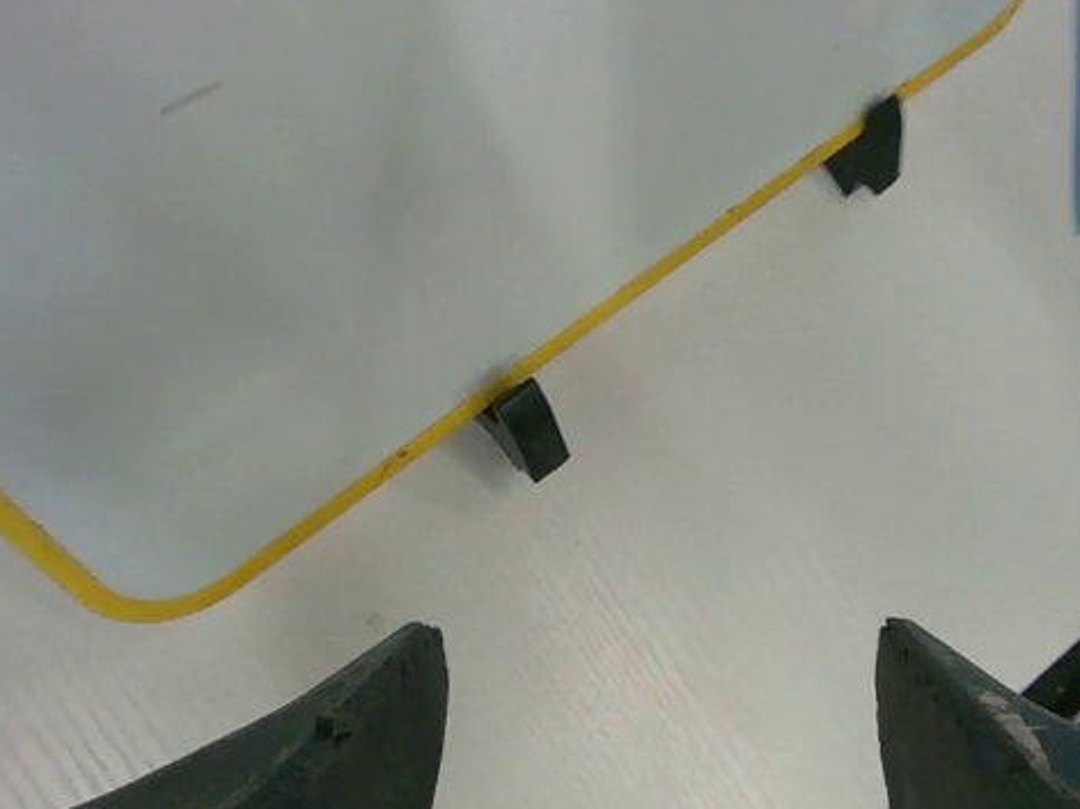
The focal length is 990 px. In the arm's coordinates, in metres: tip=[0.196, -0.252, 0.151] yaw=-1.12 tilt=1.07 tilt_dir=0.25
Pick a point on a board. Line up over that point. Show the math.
Board: pixel (166, 225)
Going straight down, the gripper lands at: (491, 659)
Offset right in the picture ≈ -0.077 m
Offset up in the picture ≈ 0.074 m
Picture right, in the arm's axes = (cos(yaw), sin(yaw)) = (cos(-1.12), sin(-1.12)) = (0.436, -0.900)
Picture up, in the arm's axes = (-sin(yaw), cos(yaw)) = (0.900, 0.436)
Move = offset right × picture right + offset up × picture up = -0.077 × (0.436, -0.900) + 0.074 × (0.900, 0.436) = (0.033, 0.102) m
Target = tip + move = (0.196, -0.252) + (0.033, 0.102) = (0.229, -0.150) m
Distance to move = √(0.033² + 0.102²) = 0.107 m
Lined up to begin with (within 0.02 m)? 0.107 ≥ 0.02, so no
